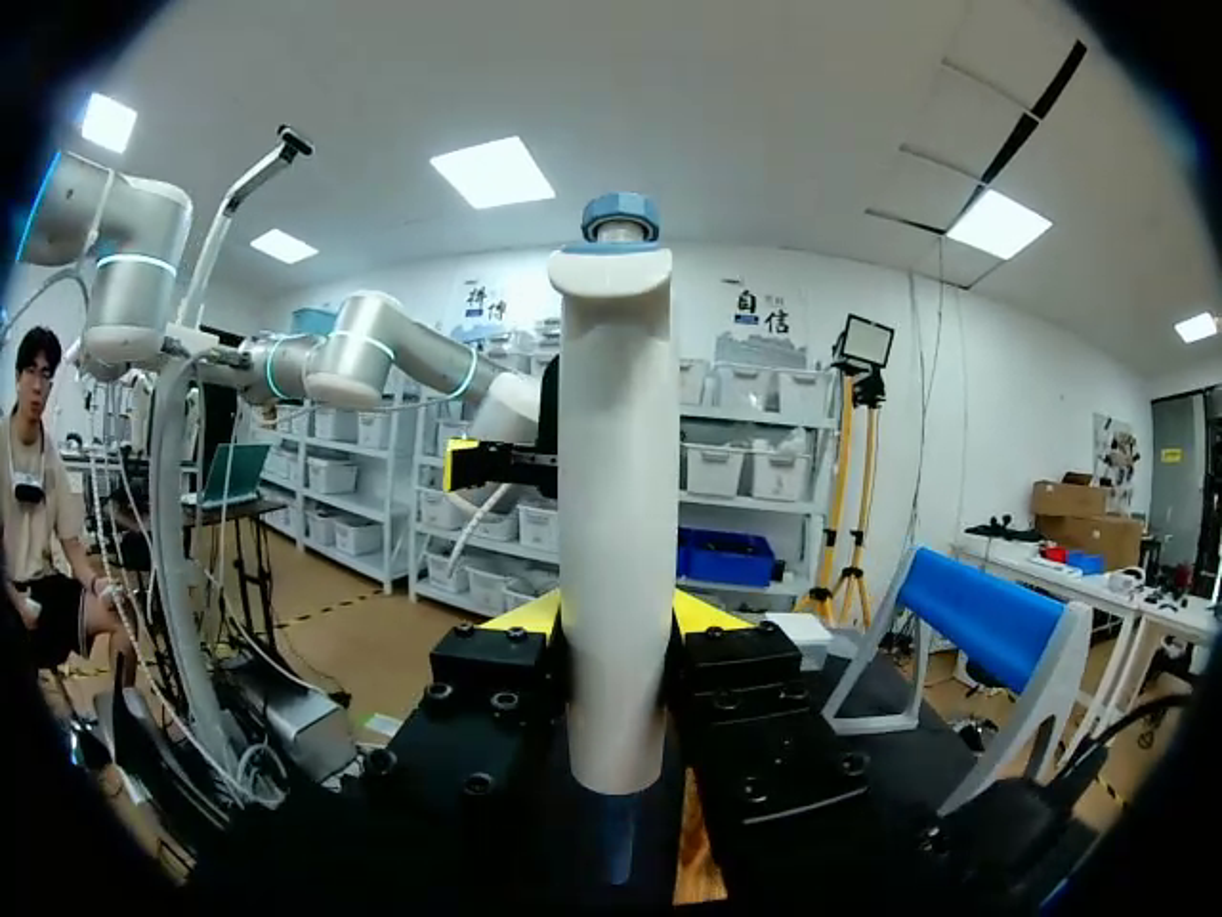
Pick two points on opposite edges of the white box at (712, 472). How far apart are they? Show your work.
True size ≈ 22.5 cm
Endpoints: (710, 493), (715, 445)
Size in pixels = sqrt((715 - 710)^2 + (493 - 445)^2) = 48 px
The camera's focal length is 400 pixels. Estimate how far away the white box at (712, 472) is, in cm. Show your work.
Distance from the camera = focal length * true size / size in pixels = 400 * 22.5 / 48 = 187.5 cm
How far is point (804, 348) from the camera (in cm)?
234.3
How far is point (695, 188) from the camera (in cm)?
193.2
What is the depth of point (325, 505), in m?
2.821
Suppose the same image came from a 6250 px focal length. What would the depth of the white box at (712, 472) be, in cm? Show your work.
Distance from the camera = focal length * true size / size in pixels = 6250 * 22.5 / 48 = 2929.7 cm
